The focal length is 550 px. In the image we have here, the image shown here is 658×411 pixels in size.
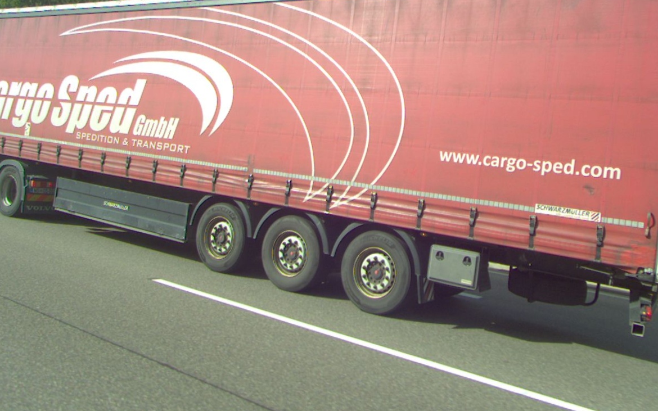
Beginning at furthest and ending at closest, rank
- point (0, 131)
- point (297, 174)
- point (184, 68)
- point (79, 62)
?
1. point (0, 131)
2. point (79, 62)
3. point (184, 68)
4. point (297, 174)

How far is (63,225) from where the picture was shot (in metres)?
11.0

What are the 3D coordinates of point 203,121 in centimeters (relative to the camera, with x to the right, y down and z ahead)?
(-187, -122, 837)

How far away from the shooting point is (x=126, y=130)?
9340 mm

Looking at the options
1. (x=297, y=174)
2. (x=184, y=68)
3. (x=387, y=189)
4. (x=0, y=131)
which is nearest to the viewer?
(x=387, y=189)

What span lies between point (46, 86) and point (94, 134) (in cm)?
184

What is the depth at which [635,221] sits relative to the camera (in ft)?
16.7

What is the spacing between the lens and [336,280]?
7.07 metres

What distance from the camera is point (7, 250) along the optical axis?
25.9ft

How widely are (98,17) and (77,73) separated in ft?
3.45

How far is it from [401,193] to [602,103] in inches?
90.7

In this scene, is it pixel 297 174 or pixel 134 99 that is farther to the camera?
pixel 134 99

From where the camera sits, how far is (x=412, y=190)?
6373 mm

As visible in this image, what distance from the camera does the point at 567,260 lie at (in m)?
5.88

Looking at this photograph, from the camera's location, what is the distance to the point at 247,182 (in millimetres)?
7777

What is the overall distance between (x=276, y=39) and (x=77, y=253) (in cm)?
417

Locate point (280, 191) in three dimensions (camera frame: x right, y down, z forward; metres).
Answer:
(-0.64, -0.18, 7.49)

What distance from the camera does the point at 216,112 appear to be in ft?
27.1

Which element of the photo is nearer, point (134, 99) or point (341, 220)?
point (341, 220)

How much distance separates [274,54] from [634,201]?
4858mm

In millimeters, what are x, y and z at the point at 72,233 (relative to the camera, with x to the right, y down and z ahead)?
(-4547, 478, 10166)

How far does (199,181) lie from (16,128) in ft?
17.2

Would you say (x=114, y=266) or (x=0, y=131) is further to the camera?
(x=0, y=131)
